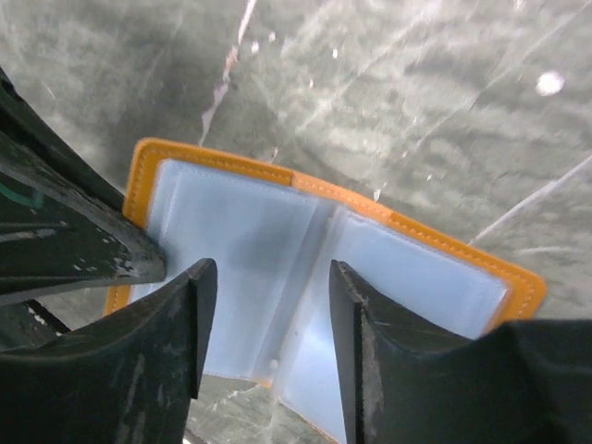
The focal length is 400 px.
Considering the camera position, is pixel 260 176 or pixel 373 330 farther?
pixel 260 176

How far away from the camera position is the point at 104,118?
208mm

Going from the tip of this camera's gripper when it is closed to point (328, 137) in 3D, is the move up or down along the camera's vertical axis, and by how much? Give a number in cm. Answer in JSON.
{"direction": "up", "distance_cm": 5.3}

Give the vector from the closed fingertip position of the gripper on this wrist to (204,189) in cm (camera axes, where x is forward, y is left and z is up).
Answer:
(-0.2, 2.5, 3.0)

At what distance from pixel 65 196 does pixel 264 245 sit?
0.07m

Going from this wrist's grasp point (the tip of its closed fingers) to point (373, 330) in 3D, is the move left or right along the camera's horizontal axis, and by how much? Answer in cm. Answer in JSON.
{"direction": "right", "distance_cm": 2.5}

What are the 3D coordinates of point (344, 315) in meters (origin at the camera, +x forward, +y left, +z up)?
(0.125, -0.015, -0.029)

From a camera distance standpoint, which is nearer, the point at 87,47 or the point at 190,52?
the point at 190,52

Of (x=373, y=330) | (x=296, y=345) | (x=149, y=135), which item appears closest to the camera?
(x=373, y=330)

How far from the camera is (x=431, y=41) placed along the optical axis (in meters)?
0.15

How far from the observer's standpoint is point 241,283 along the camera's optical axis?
0.551ft

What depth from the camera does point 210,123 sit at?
0.18 meters

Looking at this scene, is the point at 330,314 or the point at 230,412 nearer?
the point at 330,314

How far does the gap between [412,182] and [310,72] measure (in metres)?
0.06

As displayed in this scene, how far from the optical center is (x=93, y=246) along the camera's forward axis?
0.457ft

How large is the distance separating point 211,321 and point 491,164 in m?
0.12

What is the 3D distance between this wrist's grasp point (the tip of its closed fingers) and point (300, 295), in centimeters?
3.1

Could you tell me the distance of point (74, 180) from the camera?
13.9 centimetres

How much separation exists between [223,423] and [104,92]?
0.604 ft

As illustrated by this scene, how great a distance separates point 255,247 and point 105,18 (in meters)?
0.14

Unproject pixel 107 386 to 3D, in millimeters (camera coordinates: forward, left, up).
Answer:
(66, 31, -27)

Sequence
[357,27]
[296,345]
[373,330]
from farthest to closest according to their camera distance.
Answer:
[296,345]
[357,27]
[373,330]

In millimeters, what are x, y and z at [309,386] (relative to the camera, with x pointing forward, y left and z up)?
(174, -6, -71)

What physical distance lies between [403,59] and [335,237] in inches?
2.87

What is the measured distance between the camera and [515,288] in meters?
0.14

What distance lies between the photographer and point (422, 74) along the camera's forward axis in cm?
14.9

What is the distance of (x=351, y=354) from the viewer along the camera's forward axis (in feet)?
0.37
